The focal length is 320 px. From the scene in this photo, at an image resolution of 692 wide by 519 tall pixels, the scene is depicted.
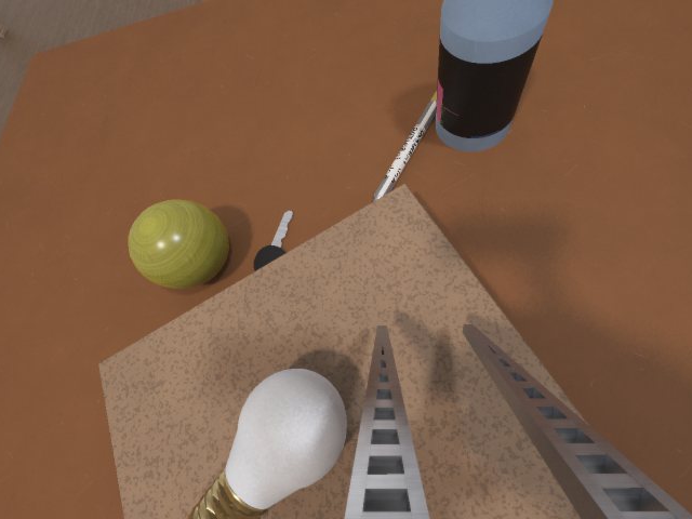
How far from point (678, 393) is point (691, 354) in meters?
0.02

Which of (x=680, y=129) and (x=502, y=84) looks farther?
(x=680, y=129)

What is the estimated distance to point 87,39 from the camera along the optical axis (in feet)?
1.39

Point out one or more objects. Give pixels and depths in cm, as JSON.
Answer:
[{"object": "bulb", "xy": [278, 446], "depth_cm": 12.2}, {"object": "pen", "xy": [407, 149], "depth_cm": 24.7}, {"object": "ball", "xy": [178, 243], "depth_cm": 20.5}, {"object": "bottle", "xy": [484, 67], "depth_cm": 17.9}, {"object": "key", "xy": [276, 244], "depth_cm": 25.2}, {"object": "box", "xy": [332, 335], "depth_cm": 18.0}]

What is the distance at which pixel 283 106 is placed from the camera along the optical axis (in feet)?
1.00

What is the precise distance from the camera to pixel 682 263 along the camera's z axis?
189mm

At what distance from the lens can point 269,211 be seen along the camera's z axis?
0.27m

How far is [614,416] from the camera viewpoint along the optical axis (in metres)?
0.17

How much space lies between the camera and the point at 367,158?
0.26 m

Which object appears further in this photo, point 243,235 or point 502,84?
point 243,235

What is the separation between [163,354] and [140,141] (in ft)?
0.80

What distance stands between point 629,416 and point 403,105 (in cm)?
26.0

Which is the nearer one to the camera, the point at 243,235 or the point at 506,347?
the point at 506,347

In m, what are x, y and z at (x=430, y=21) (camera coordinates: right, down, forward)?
(0.080, -0.224, 0.301)

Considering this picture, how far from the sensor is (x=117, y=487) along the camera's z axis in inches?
8.57

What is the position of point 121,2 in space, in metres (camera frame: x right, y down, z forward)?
(-1.393, -1.598, 2.018)

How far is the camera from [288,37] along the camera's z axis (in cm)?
33.8

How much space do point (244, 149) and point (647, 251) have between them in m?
0.31
